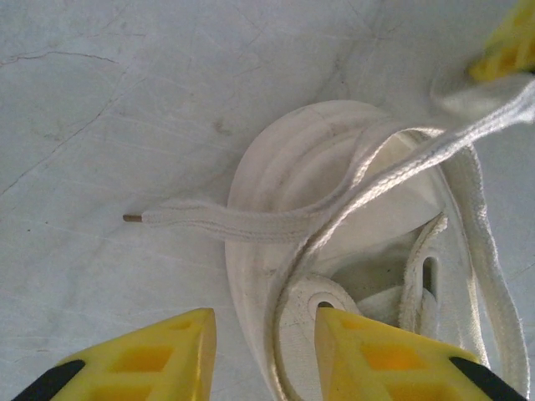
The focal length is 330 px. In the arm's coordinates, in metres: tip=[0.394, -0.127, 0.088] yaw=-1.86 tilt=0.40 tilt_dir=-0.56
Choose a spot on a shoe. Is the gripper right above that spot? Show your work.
Shoe: pixel (344, 238)
Going straight down, the gripper lands at: (248, 264)
Gap right in the picture ≈ 0.029 m
Gap up in the picture ≈ 0.022 m
Picture right, in the arm's axes = (cos(yaw), sin(yaw)) = (cos(-1.86), sin(-1.86)) = (-0.285, -0.958)
Picture up, in the arm's axes = (-sin(yaw), cos(yaw)) = (0.958, -0.285)
Move = gap right * picture right + gap up * picture up = 0.029 * (-0.285, -0.958) + 0.022 * (0.958, -0.285) = (0.013, -0.034) m
New position = tip + move = (0.394, -0.127) + (0.013, -0.034) = (0.407, -0.161) m
Distance to move = sqrt(0.013^2 + (-0.034)^2) = 0.036 m
Lined up (within 0.02 m)? 0.036 >= 0.02, so no
